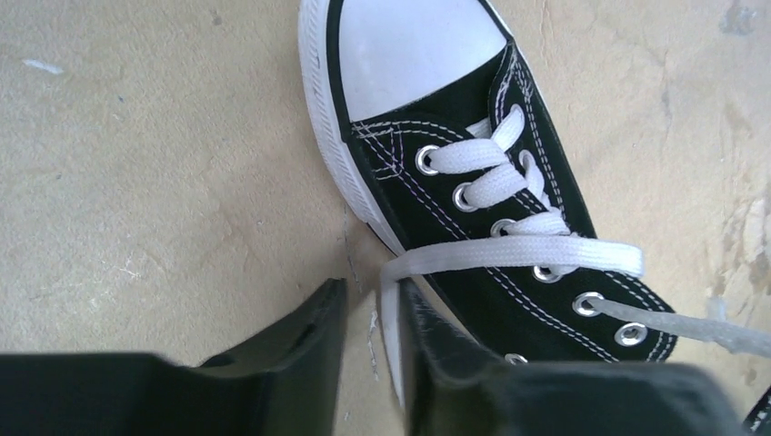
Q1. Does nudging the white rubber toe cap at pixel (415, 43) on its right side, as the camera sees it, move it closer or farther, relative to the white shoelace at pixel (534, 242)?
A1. farther

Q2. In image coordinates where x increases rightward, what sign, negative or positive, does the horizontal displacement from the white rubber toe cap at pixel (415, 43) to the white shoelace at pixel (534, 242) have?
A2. positive

